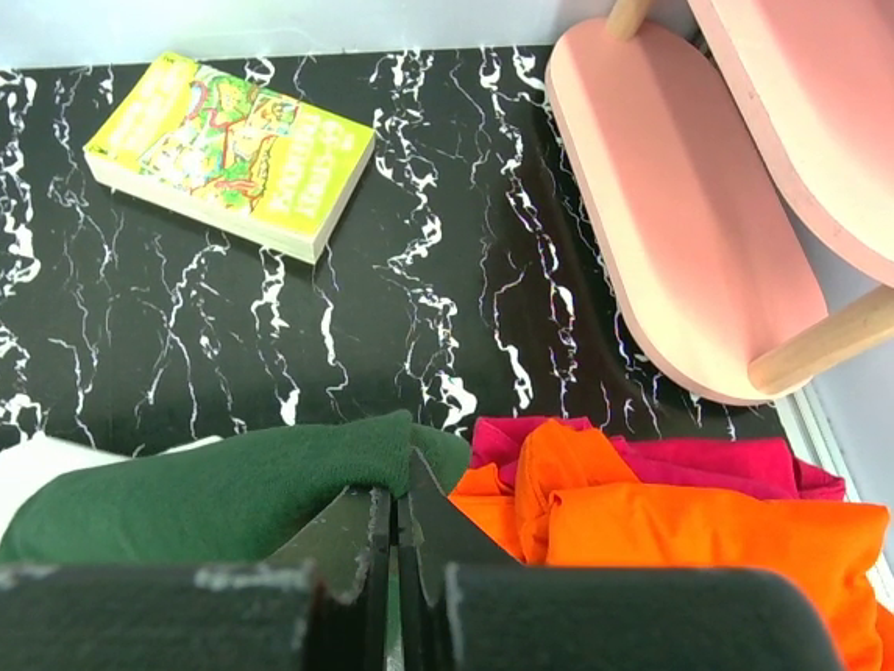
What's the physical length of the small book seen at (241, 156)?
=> 20.2 centimetres.
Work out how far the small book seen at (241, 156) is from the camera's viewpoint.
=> 49.1 centimetres.
